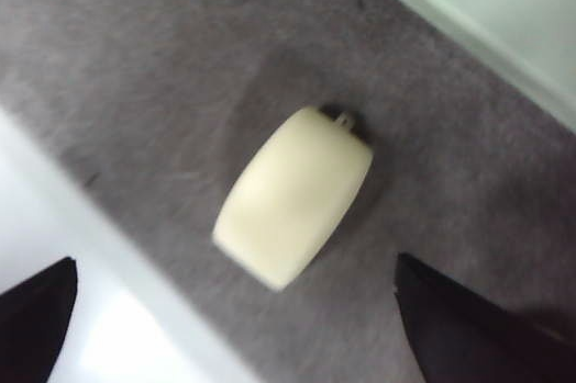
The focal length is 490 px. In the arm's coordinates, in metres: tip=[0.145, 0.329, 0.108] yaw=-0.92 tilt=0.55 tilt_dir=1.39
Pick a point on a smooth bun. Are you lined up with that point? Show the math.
Smooth bun: pixel (291, 195)
Going straight down, the gripper lands at: (284, 248)
Gap right in the picture ≈ 0.002 m
Gap up in the picture ≈ 0.017 m
Picture right, in the arm's axes = (cos(yaw), sin(yaw)) = (cos(-0.92), sin(-0.92)) = (0.606, -0.796)
Picture up, in the arm's axes = (-sin(yaw), cos(yaw)) = (0.796, 0.606)
Move = gap right * picture right + gap up * picture up = 0.002 * (0.606, -0.796) + 0.017 * (0.796, 0.606) = (0.015, 0.009) m
Target = tip + move = (0.145, 0.329) + (0.015, 0.009) = (0.160, 0.338) m
Length of the move = sqrt(0.015^2 + 0.009^2) = 0.017 m
Lined up (within 0.02 m)? 0.017 < 0.02, so yes
